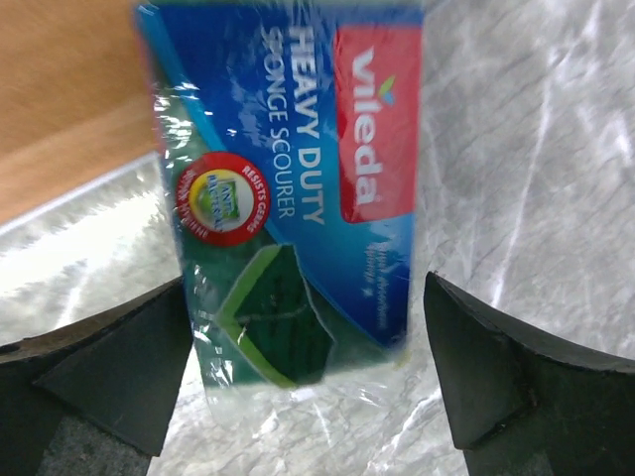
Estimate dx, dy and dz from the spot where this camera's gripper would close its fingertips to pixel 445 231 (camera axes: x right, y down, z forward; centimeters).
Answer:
(6.7, -2.1, 5.0)

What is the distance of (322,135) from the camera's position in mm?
101

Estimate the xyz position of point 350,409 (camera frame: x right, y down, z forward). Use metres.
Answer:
(0.014, 0.093, 0.207)

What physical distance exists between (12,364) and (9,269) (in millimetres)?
129

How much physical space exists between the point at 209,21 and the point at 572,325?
243mm

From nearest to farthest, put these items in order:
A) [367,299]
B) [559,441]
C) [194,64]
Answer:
[559,441], [194,64], [367,299]

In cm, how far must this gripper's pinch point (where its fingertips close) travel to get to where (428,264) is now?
7.8

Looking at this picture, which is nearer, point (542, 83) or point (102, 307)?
point (102, 307)

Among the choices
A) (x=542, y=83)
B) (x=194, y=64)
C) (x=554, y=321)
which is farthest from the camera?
(x=554, y=321)

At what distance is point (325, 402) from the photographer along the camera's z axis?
0.669 feet

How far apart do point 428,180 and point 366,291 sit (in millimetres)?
98

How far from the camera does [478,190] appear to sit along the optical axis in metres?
0.20

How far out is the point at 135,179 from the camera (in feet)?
0.55

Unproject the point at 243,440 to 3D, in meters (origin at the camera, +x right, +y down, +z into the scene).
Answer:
(-0.042, 0.105, 0.199)

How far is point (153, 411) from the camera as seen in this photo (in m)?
0.11

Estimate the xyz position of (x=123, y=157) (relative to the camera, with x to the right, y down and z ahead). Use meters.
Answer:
(-0.083, -0.033, 0.160)

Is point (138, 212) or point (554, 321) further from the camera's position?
point (554, 321)

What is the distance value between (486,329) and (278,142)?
0.223ft

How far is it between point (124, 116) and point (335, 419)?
0.579 feet

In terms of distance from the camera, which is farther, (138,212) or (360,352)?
(138,212)

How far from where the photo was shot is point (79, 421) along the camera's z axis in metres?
0.08

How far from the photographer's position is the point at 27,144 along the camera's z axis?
14.6 cm

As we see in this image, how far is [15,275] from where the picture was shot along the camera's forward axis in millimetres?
164

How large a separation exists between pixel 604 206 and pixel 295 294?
0.652 ft

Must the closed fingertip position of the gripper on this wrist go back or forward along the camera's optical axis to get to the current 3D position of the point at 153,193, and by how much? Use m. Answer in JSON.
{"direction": "forward", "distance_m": 0.020}

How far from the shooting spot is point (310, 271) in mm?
109

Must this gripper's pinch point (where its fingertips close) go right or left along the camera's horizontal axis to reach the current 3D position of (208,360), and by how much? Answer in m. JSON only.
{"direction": "left", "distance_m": 0.028}
